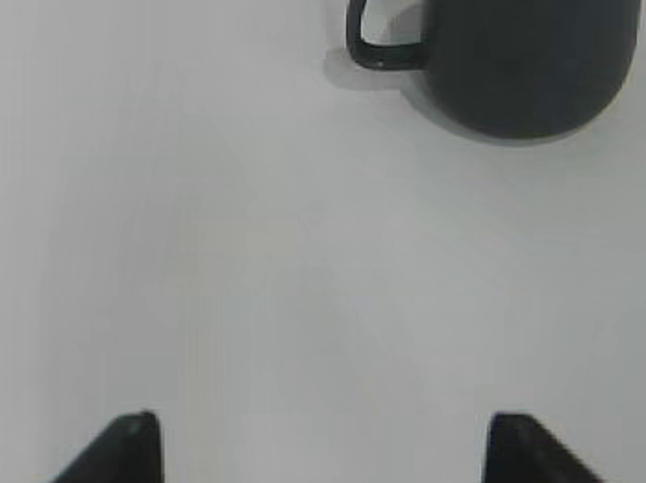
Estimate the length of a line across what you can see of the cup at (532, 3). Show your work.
Actual size ≈ 11.4 cm
Endpoints: (348, 3), (639, 3)
Size in pixels = 639 − 348 = 291 px
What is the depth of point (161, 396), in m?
0.328
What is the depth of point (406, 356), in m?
0.329
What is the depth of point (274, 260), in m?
0.364
